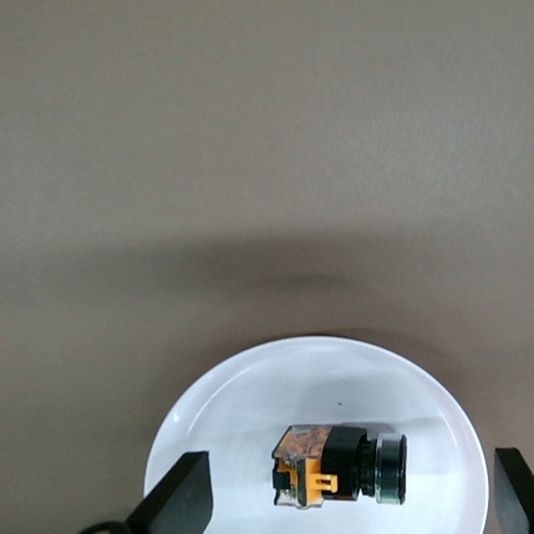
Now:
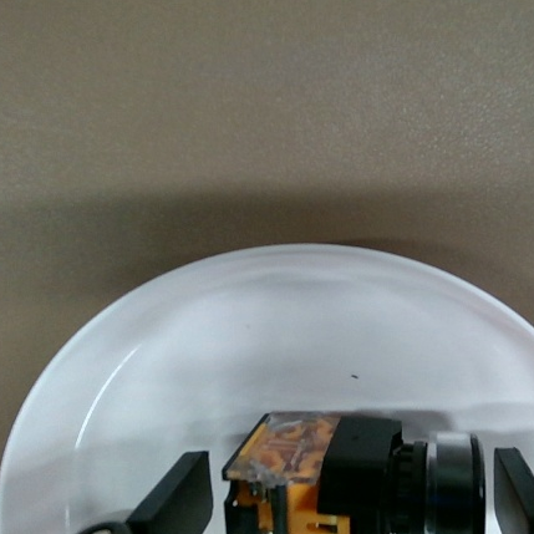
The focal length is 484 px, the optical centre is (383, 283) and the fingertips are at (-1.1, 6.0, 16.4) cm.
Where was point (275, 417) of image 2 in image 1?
[295, 428]
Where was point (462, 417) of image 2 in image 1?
[400, 425]
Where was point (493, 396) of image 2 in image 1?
[417, 415]
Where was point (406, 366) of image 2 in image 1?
[368, 398]
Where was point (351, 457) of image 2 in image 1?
[337, 447]
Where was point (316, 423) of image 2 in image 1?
[318, 430]
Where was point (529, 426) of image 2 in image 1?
[439, 429]
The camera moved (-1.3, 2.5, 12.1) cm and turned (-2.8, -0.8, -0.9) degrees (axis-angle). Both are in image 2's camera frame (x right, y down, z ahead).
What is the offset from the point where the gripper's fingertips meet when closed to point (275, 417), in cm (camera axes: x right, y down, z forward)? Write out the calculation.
Same point in image 1: (295, 428)
Lens distortion: small
Corrected for the turn = (295, 428) rotated by (2.8, 0.8, 0.9) degrees = (301, 401)
Shift in x = 301 - 275 = 26 px
Pixels from centre = 301 - 383 = -82 px
Depth = (focal length * move right - pixels from centre * move ahead) / shift = (484 * (-1.3) - (-82) * 12.1) / 26 = (-629.2 - (-992.2)) / 26 = 363 / 26 = 14.0 cm
Right of the camera = (x - centre x) * depth / focal length = (275 - 383) * 14.0 / 484 = -3.1 cm
Down from the camera = (y - centre y) * depth / focal length = (417 - 283) * 14.0 / 484 = 3.9 cm
Offset = (right, down, depth) - fingertips = (-3.1, 3.9, 14.0) - (-1.1, 6.0, 16.4) = (-2.0, -2.1, -2.4) cm
If I closed now, would that point be between the fingertips? no
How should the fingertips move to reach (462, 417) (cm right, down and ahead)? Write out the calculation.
Same point in image 1: (400, 425)
Lens distortion: small
Corrected for the turn = (400, 425) rotated by (2.8, 0.8, 0.9) degrees = (404, 400)
Shift in x = 404 - 462 = -58 px
Pixels from centre = 404 - 383 = 21 px
Depth = (focal length * move right - pixels from centre * move ahead) / shift = (484 * (-1.3) - 21 * 12.1) / (-58) = (-629.2 - 254.1) / (-58) = -883.3 / (-58) = 15.2 cm
Right of the camera = (x - centre x) * depth / focal length = (462 - 383) * 15.2 / 484 = 2.5 cm
Down from the camera = (y - centre y) * depth / focal length = (417 - 283) * 15.2 / 484 = 4.2 cm
Offset = (right, down, depth) - fingertips = (2.5, 4.2, 15.2) - (-1.1, 6.0, 16.4) = (3.6, -1.8, -1.2) cm
If I closed now, would that point be between the fingertips? no
